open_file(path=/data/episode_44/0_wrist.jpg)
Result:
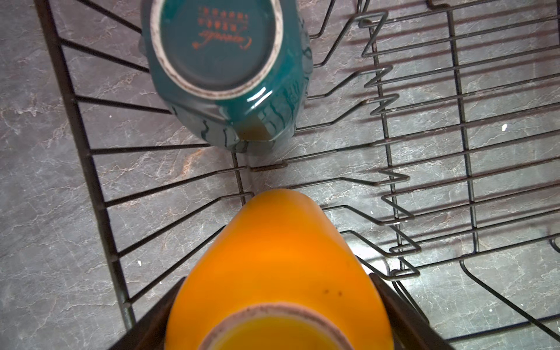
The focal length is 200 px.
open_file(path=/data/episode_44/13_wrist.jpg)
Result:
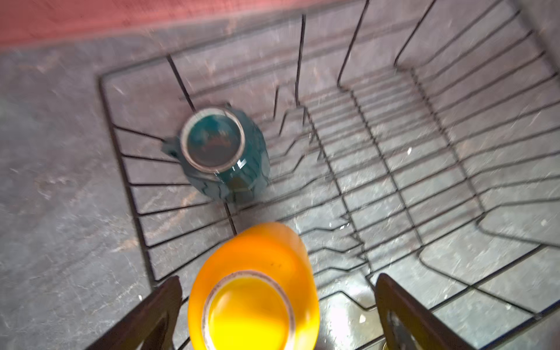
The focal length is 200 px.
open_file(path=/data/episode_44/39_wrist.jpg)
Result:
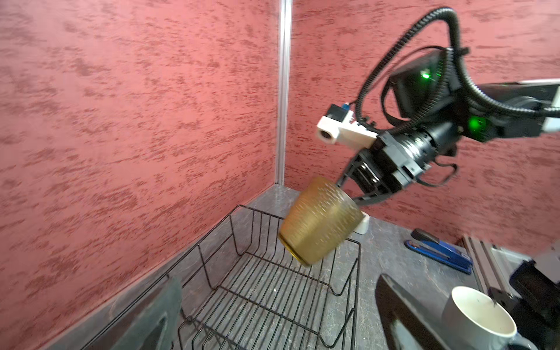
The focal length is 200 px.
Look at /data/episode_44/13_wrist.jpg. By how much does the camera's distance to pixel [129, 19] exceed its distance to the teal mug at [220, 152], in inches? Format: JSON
{"answer_in": 6.8}
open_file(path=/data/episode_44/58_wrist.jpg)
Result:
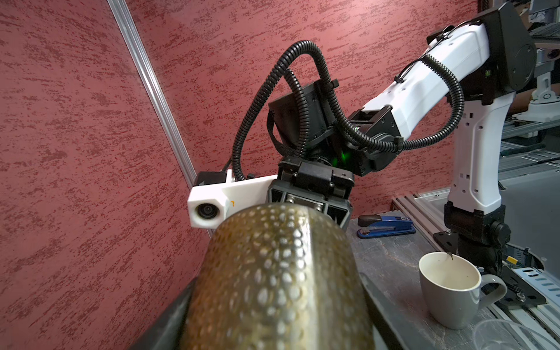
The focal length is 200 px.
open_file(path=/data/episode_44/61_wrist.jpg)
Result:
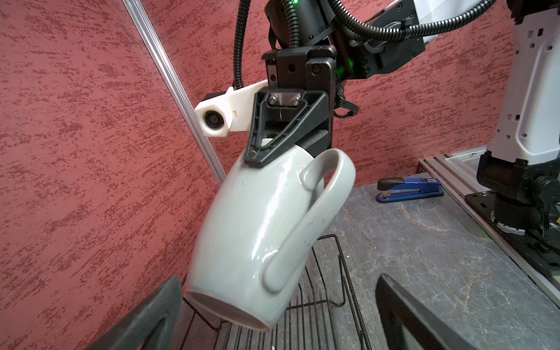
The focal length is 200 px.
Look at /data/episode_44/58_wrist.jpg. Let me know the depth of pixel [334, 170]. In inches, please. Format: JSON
{"answer_in": 6.4}
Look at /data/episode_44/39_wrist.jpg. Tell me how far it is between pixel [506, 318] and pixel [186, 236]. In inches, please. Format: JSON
{"answer_in": 28.2}
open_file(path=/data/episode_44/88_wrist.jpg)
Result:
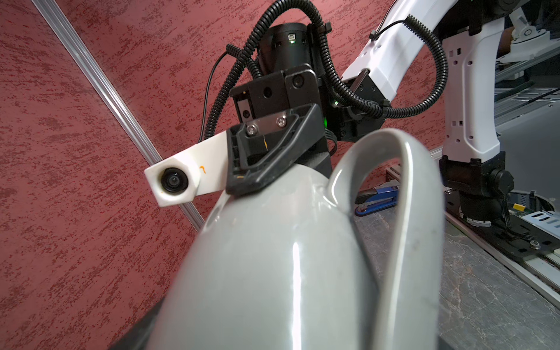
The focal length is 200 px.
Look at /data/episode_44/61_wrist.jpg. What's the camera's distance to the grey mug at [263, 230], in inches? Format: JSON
{"answer_in": 4.1}
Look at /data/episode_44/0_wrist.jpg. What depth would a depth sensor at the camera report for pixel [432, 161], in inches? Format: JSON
{"answer_in": 8.5}
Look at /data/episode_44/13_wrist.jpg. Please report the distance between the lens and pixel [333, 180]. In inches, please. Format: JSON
{"answer_in": 11.5}
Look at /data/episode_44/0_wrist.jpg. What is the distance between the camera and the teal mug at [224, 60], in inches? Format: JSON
{"answer_in": 2.7}
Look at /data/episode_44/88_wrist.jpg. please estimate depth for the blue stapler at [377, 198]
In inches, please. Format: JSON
{"answer_in": 21.8}
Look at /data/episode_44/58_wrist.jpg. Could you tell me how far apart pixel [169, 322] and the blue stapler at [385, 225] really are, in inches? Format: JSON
{"answer_in": 25.0}
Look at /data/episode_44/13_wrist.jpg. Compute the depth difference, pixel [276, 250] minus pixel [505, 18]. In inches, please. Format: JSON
{"answer_in": -9.9}
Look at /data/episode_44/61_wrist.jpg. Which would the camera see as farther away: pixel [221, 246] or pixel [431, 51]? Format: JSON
{"answer": "pixel [431, 51]"}
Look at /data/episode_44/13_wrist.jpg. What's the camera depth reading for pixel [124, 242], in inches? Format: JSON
{"answer_in": 10.1}
